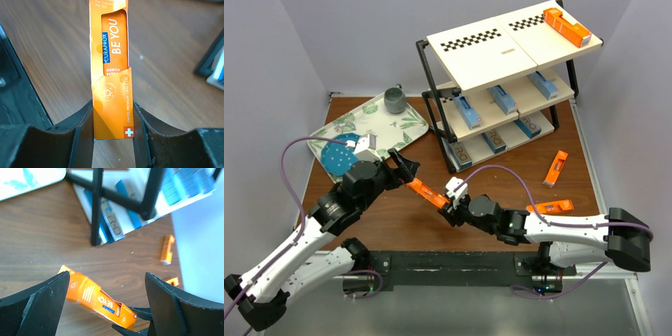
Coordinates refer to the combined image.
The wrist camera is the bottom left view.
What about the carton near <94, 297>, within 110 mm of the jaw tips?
Yes

